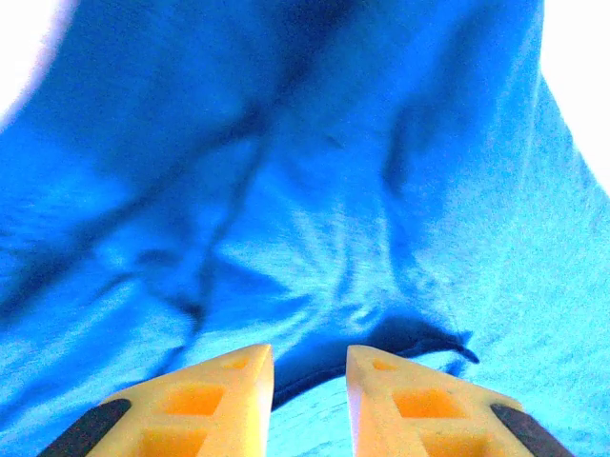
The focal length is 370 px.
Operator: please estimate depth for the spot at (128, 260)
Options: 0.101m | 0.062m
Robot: 0.101m
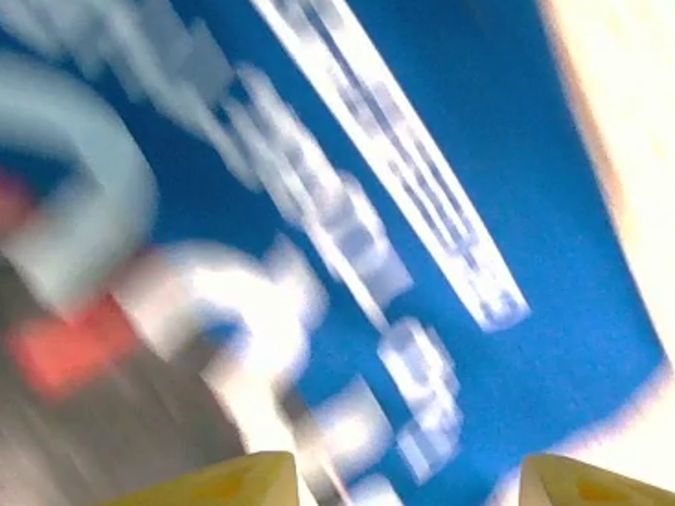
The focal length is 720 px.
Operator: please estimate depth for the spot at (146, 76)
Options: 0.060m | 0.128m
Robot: 0.128m
